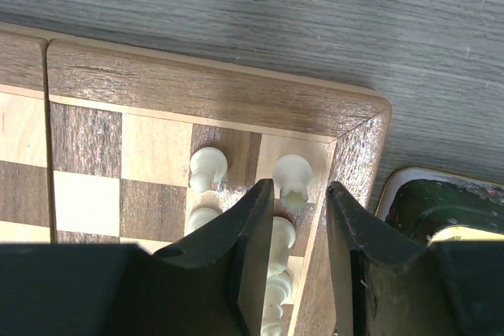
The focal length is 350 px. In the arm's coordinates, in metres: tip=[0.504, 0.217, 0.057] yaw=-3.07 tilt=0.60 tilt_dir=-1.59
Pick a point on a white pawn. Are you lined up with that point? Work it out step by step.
White pawn: at (293, 173)
Spot straight below the gripper: (297, 187)
Offset right in the image ~ -0.002 m
Offset up in the image ~ 0.005 m
Image right, in the arm's axes = (cos(yaw), sin(yaw)) = (cos(-3.07), sin(-3.07)) = (-0.997, -0.072)
Image up, in the arm's axes = (-sin(yaw), cos(yaw)) = (0.072, -0.997)
Move = offset right * image right + offset up * image up = -0.002 * (-0.997, -0.072) + 0.005 * (0.072, -0.997) = (0.002, -0.005) m
Target = tip + move = (0.504, 0.217) + (0.002, -0.005) = (0.506, 0.212) m
Length of the move = sqrt(0.002**2 + (-0.005)**2) = 0.005 m
Lined up (within 0.02 m)? 0.005 < 0.02, so yes
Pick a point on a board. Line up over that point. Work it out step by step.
Board: at (145, 105)
Spot straight below the gripper: (297, 187)
Offset right in the image ~ -0.063 m
Offset up in the image ~ 0.036 m
Image right, in the arm's axes = (cos(yaw), sin(yaw)) = (cos(-3.07), sin(-3.07)) = (-0.997, -0.072)
Image up, in the arm's axes = (-sin(yaw), cos(yaw)) = (0.072, -0.997)
Move = offset right * image right + offset up * image up = -0.063 * (-0.997, -0.072) + 0.036 * (0.072, -0.997) = (0.065, -0.031) m
Target = tip + move = (0.504, 0.217) + (0.065, -0.031) = (0.569, 0.186) m
Length of the move = sqrt(0.065**2 + (-0.031)**2) = 0.072 m
Lined up to begin with (within 0.02 m)? 0.072 >= 0.02, so no
